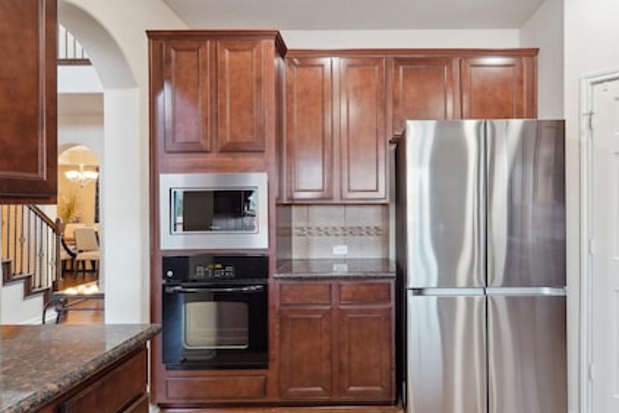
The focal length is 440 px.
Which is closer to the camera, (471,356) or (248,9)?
(471,356)

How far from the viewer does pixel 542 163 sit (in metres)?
2.36

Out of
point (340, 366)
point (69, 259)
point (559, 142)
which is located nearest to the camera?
point (559, 142)

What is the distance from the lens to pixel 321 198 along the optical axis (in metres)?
3.28

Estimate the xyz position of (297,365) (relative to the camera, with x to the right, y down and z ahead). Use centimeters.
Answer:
(-6, 102, 289)

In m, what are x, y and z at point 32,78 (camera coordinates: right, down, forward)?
(-0.83, -0.39, 1.48)

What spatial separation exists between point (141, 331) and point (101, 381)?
0.79 feet

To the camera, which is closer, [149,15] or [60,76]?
[149,15]

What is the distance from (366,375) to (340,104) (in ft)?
6.22

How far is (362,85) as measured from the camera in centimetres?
326

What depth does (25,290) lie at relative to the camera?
510 cm

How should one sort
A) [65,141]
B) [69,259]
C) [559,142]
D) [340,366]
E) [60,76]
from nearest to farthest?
1. [559,142]
2. [340,366]
3. [60,76]
4. [65,141]
5. [69,259]

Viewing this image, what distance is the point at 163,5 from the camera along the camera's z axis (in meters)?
3.19

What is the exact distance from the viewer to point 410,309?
8.17 feet

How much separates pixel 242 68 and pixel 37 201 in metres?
1.70

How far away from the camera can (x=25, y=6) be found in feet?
4.79

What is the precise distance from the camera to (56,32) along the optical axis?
158 cm

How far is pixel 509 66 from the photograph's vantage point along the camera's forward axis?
3.12 metres

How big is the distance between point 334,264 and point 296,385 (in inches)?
33.7

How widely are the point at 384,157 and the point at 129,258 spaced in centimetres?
181

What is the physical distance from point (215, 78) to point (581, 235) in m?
2.47

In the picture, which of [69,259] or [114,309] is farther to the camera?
[69,259]

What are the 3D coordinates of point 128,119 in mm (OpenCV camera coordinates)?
(-1100, -539, 2914)
